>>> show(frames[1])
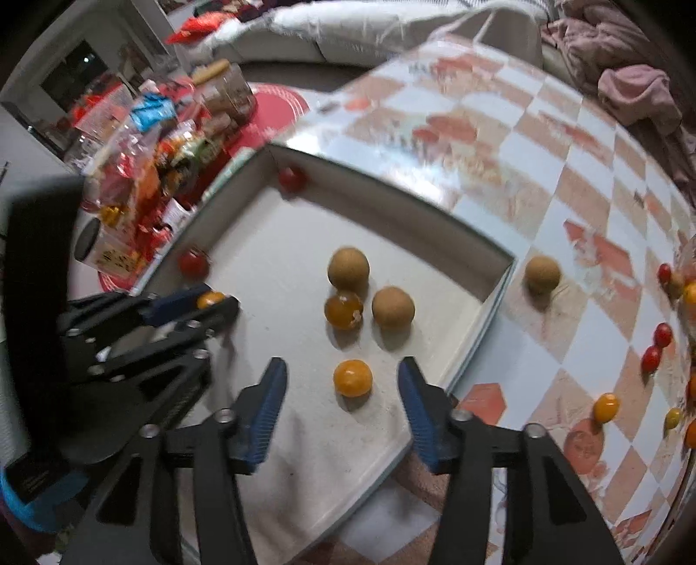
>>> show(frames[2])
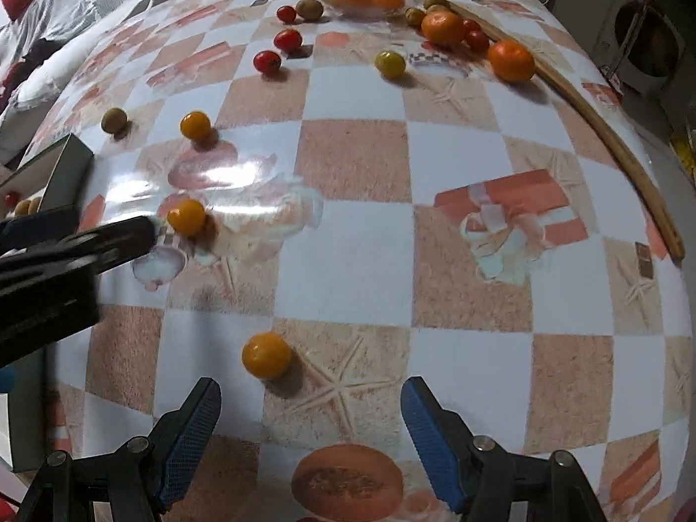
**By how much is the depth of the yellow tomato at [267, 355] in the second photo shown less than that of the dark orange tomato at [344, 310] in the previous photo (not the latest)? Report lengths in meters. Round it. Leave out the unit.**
0.02

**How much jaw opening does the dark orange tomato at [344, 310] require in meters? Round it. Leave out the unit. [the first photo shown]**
0.02

